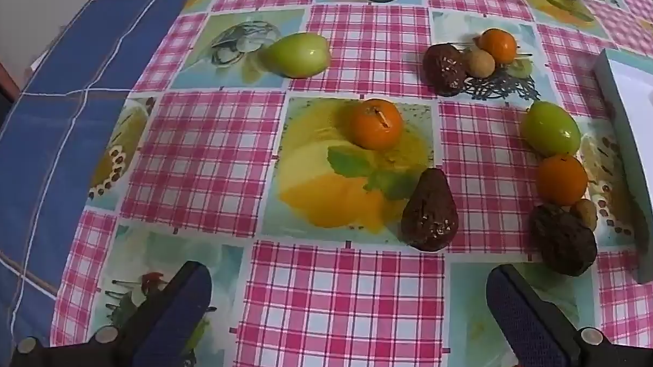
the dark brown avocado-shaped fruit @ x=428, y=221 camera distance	0.174 m
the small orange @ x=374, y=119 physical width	0.035 m
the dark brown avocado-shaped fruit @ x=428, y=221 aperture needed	0.031 m
